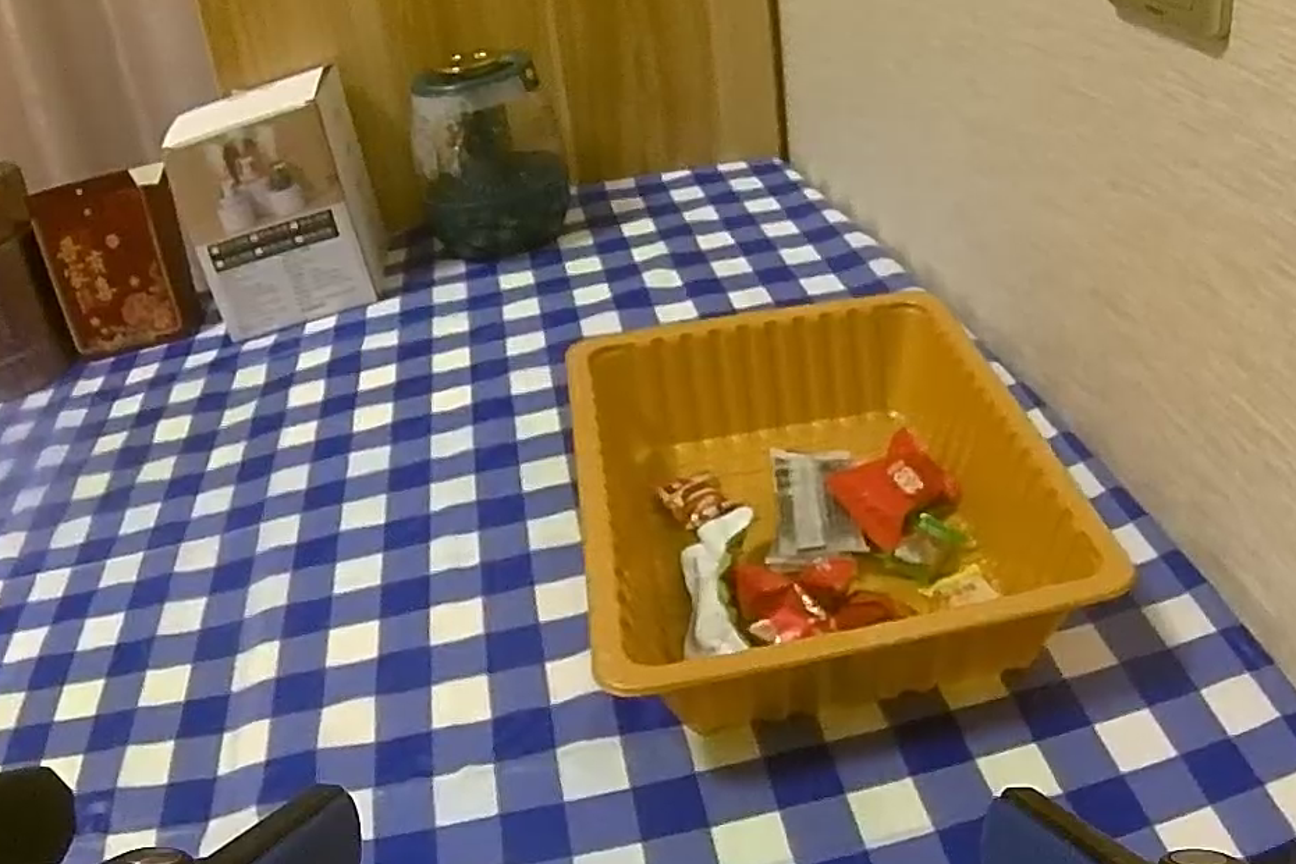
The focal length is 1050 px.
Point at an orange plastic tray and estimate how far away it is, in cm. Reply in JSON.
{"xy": [686, 400], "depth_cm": 58.5}
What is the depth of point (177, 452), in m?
0.677
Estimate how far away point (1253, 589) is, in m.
0.425
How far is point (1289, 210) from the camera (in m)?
0.342
